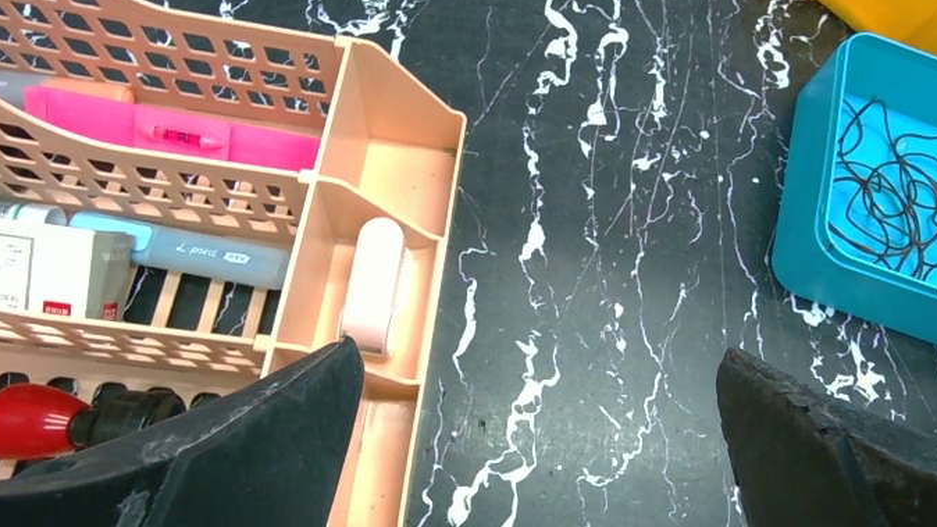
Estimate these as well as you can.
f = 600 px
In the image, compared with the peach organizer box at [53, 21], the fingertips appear lower.
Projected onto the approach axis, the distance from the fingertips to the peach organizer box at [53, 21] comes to 22 cm.
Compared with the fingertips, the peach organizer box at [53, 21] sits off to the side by 25 cm left.
